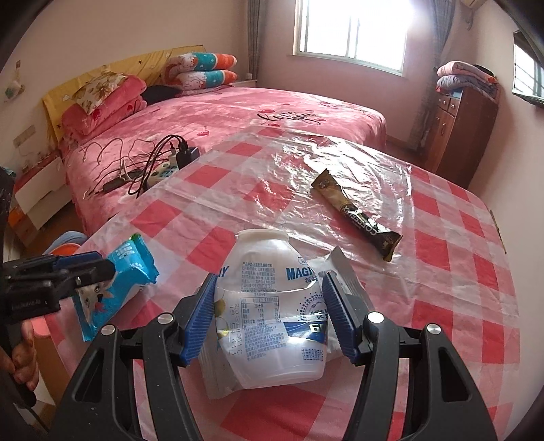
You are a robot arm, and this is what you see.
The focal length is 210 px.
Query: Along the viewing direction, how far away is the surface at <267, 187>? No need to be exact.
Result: 27 centimeters from the camera.
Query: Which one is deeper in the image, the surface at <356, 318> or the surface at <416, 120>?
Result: The surface at <416, 120> is further.
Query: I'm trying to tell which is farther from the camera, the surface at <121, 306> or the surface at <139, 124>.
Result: I think the surface at <139, 124>.
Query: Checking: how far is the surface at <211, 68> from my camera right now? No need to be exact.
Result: About 160 centimeters from the camera.
